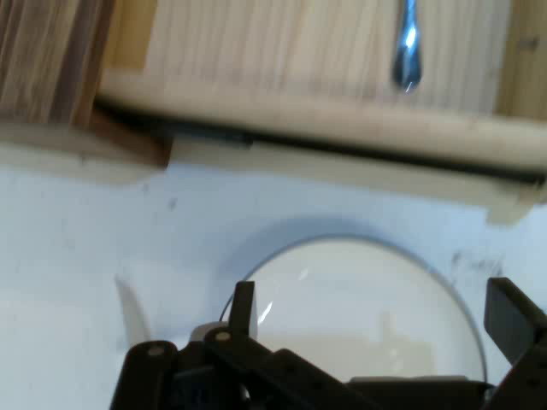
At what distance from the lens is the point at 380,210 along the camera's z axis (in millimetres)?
383

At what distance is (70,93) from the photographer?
0.978 ft

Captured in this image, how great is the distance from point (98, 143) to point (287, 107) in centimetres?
13.2

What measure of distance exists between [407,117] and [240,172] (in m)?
0.16

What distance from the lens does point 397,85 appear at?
0.38 m

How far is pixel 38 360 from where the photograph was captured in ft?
1.37

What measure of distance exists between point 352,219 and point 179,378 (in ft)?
0.92

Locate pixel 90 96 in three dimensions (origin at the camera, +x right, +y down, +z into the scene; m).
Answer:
(-0.108, -0.064, 0.305)

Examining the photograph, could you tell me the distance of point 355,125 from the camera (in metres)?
0.29

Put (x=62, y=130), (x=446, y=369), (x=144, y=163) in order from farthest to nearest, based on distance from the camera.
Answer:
(x=144, y=163) > (x=446, y=369) > (x=62, y=130)

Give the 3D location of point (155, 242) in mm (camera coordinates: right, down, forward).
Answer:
(-94, 30, 414)

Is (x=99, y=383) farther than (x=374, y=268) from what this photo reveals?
Yes

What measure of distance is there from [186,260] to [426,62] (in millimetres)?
232

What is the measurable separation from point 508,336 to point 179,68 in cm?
32.0

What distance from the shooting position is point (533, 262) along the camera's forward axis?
0.36 meters

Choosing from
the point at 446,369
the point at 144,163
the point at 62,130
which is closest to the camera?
the point at 62,130

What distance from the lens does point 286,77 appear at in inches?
15.21

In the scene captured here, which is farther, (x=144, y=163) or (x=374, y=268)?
(x=144, y=163)

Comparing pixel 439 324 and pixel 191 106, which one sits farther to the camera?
pixel 439 324

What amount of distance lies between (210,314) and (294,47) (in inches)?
8.36

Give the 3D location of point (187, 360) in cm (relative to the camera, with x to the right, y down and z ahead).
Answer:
(-2.1, 3.8, 12.5)

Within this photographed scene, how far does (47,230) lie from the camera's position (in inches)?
17.07

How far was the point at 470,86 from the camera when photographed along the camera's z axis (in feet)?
1.21
